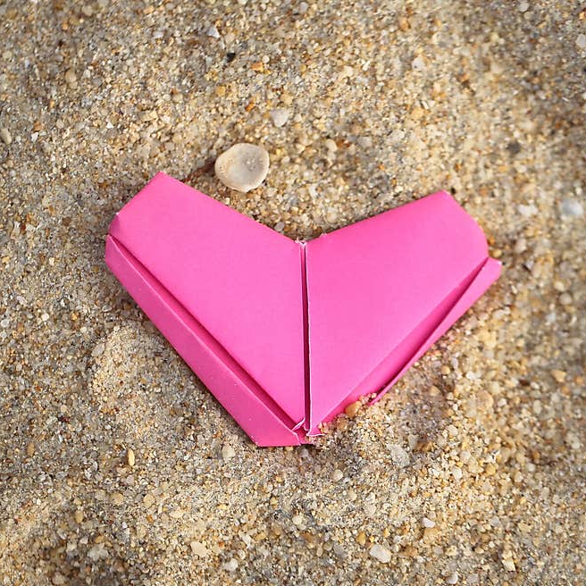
the small white seashell seen at (243, 166) z distance from camera (millimeters): 228
3D distance between the origami heart seen at (296, 299) and the small white seashell seen at (243, 166) (millimeters): 28
the origami heart seen at (296, 299) camera distance (millimeters): 222
distance camera to the spot at (273, 406) (millimeters): 221
range the spot at (256, 83) to the spot at (500, 20) (millimeters): 49
